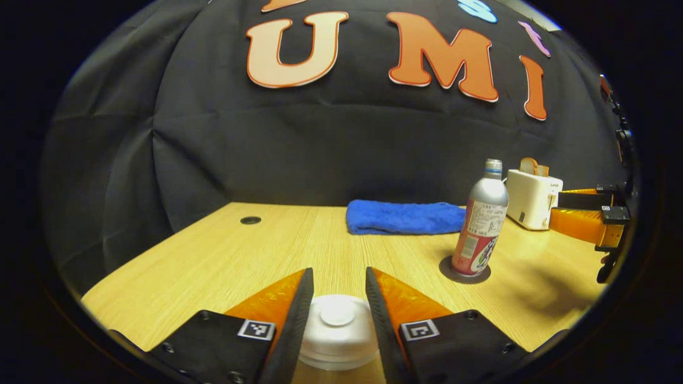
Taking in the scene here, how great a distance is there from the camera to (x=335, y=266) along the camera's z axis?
0.32 m

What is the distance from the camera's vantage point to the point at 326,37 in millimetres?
402

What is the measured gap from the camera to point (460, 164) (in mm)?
517

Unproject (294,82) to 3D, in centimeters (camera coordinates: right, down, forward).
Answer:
(-12.8, -34.5, 46.8)

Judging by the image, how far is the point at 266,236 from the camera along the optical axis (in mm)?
409

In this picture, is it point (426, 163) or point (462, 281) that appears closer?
point (462, 281)

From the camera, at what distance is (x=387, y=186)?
56.9cm

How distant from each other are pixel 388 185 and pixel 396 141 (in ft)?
0.47

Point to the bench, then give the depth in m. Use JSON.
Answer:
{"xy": [216, 259], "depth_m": 0.297}

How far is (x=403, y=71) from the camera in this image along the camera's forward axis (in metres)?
0.42

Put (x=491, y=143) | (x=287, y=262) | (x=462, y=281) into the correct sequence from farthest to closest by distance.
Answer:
(x=491, y=143)
(x=287, y=262)
(x=462, y=281)

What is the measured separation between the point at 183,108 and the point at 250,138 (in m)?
0.29

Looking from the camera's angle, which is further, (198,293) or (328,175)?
(328,175)

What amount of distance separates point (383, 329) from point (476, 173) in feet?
2.03

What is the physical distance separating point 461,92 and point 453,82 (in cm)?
4.1

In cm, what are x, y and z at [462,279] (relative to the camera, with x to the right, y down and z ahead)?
(19.1, 15.6, 24.3)

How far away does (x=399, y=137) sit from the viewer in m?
0.51

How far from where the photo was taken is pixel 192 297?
18.3cm
